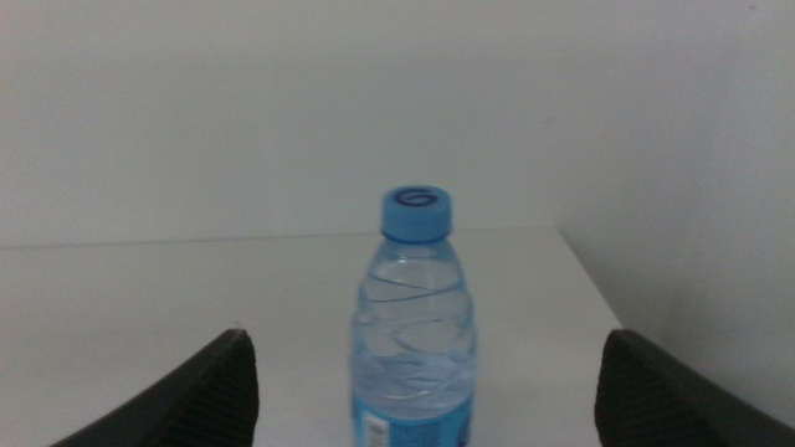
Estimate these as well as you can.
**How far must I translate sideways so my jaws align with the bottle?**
0.9 cm to the left.

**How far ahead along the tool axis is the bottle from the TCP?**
Approximately 13.1 cm.

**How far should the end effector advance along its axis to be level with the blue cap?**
Approximately 13.8 cm.

